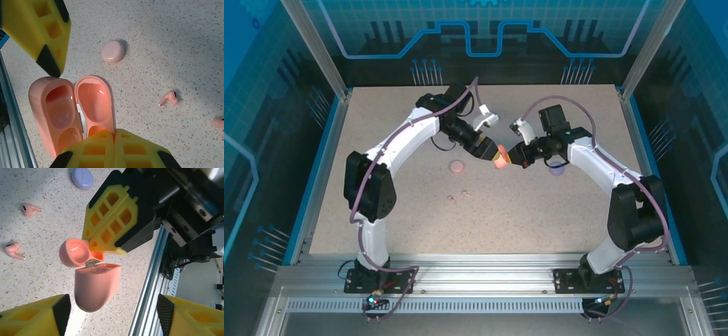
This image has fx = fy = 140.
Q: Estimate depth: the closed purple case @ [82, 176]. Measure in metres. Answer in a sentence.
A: The camera sees the closed purple case @ [82, 176] at a depth of 0.289 m.
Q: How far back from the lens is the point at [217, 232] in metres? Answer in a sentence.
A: In this image, the depth of the point at [217, 232] is roughly 0.350 m.
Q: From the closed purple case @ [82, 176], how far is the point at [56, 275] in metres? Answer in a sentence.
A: The actual distance between the closed purple case @ [82, 176] and the point at [56, 275] is close to 0.211 m.
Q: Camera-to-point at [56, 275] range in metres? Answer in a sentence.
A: From the viewpoint of this photo, the point at [56, 275] is 0.253 m away.
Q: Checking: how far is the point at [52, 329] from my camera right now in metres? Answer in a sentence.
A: The depth of the point at [52, 329] is 0.068 m.
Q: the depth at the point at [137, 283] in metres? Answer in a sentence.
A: Judging by eye, the point at [137, 283] is 0.377 m from the camera.
